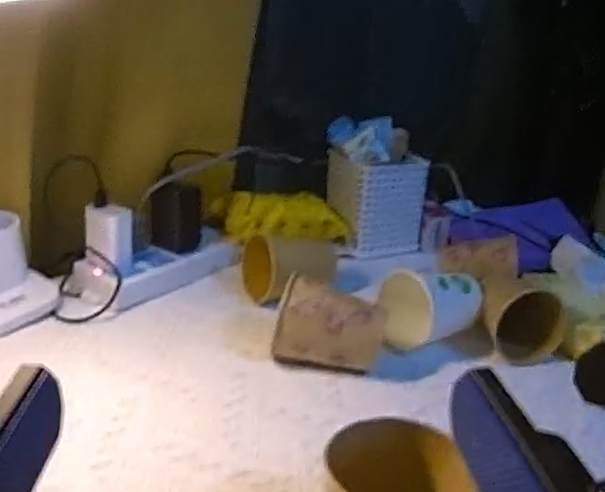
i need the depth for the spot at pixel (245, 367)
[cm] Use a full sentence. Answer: The range from the camera to the spot at pixel (245, 367) is 46 cm.
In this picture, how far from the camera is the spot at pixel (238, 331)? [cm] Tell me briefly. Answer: The depth of the spot at pixel (238, 331) is 51 cm.
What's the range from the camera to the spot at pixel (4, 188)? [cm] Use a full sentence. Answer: The photo places the spot at pixel (4, 188) at a depth of 48 cm.
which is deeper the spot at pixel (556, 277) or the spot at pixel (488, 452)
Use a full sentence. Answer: In this photo, of the spot at pixel (556, 277) and the spot at pixel (488, 452), the more distant one is the spot at pixel (556, 277).
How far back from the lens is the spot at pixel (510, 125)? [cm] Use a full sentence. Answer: The spot at pixel (510, 125) has a depth from the camera of 124 cm.
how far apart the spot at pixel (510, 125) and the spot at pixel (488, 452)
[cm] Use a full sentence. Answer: In the real scene, the spot at pixel (510, 125) and the spot at pixel (488, 452) are separated by 126 cm, point to point.
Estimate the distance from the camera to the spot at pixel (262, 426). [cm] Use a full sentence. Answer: The estimated depth of the spot at pixel (262, 426) from the camera is 39 cm.
